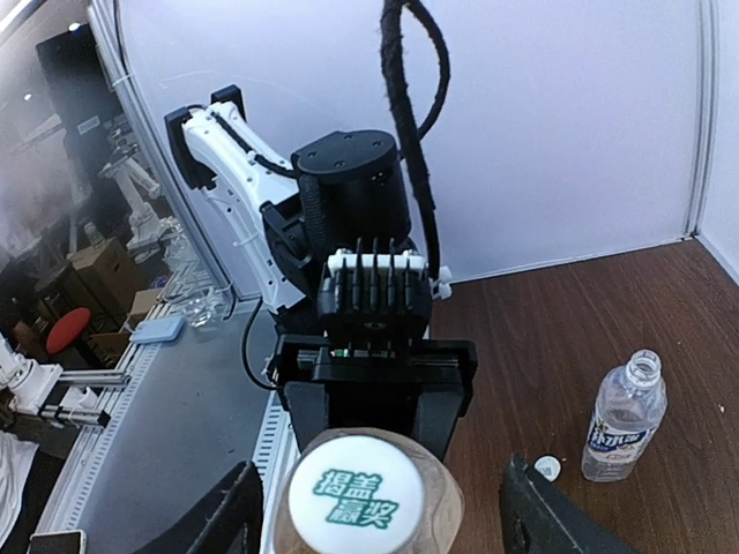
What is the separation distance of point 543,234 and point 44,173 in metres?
3.73

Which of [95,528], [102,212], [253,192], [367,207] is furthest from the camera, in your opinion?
[102,212]

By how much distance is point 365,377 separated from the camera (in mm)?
170

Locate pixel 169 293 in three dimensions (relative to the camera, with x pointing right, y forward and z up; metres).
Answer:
(-0.539, 0.929, -0.051)

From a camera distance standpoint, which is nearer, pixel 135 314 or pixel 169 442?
pixel 169 442

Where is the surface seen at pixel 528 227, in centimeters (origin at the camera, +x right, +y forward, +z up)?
(28.2, 68.4, 8.6)

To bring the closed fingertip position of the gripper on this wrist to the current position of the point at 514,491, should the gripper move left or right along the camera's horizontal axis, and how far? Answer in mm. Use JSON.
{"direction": "right", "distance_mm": 33}

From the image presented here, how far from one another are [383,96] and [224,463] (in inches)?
23.77

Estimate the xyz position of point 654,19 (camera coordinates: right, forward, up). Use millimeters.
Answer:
(457, 432, 419)

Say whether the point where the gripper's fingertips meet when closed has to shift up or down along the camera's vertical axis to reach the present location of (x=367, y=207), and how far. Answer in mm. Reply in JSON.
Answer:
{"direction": "up", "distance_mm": 90}

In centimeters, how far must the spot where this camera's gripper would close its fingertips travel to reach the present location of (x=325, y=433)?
4.8

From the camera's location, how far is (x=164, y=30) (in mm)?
484

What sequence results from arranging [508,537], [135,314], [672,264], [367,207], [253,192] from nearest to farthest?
[508,537] → [367,207] → [253,192] → [672,264] → [135,314]

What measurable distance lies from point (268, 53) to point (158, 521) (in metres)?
0.72

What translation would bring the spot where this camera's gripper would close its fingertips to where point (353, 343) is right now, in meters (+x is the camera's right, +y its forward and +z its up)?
(-0.011, 0.071, 0.026)

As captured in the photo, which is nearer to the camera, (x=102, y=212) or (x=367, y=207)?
(x=367, y=207)

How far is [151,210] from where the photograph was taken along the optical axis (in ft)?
3.99

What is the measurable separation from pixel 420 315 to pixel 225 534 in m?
0.09

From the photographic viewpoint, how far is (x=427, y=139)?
1.957 feet

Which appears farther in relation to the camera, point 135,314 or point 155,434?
point 135,314

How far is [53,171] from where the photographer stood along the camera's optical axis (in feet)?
8.45

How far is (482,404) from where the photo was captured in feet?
1.61

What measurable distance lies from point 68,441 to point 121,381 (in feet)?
0.65

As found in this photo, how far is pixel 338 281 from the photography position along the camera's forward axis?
13.3 cm

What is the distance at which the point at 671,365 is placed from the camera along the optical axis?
0.43 m

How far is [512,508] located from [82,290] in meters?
2.90

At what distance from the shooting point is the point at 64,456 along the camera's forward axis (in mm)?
586
